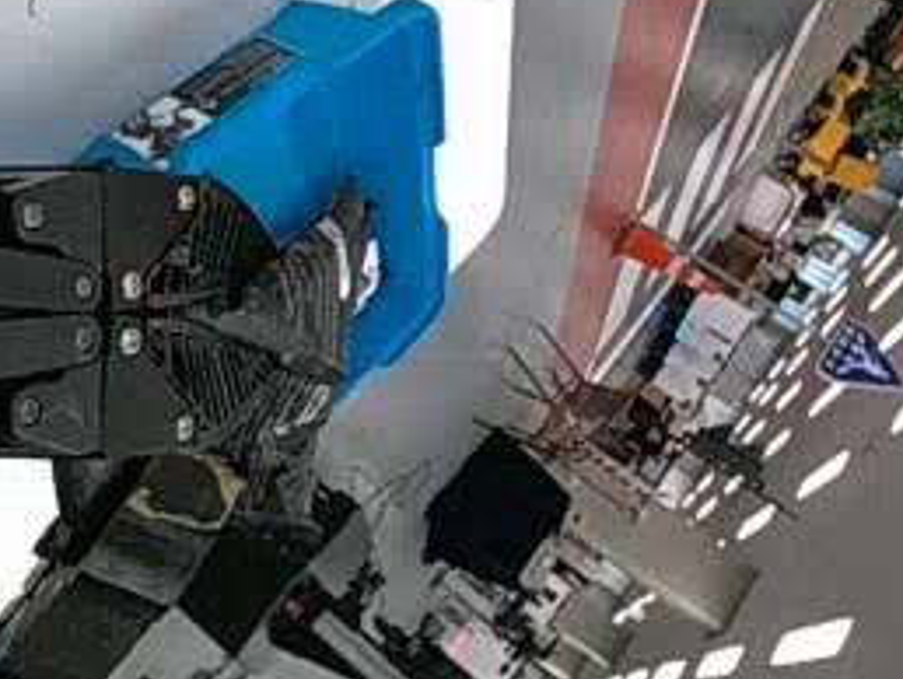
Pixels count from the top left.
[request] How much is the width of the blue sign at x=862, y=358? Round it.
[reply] 36 cm
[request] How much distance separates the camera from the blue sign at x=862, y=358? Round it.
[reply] 449 cm
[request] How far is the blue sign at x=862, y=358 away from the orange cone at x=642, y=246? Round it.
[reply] 151 cm
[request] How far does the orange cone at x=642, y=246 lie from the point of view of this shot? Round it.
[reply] 501 cm
